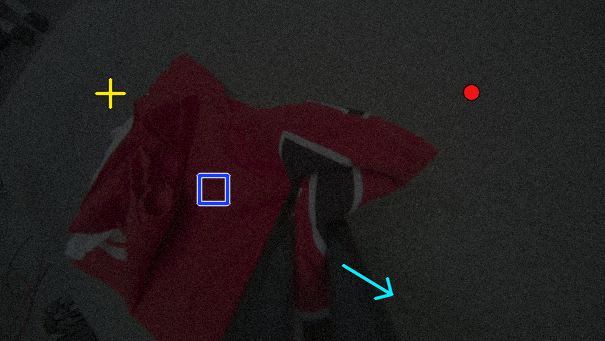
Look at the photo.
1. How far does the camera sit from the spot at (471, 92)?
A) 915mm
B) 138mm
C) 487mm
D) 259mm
B)
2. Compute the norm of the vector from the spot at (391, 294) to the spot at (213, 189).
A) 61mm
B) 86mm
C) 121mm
C)
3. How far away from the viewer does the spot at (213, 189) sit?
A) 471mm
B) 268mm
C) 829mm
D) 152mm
D)
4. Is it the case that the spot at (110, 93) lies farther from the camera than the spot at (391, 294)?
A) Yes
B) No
A)
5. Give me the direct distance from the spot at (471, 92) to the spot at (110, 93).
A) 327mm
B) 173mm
A)
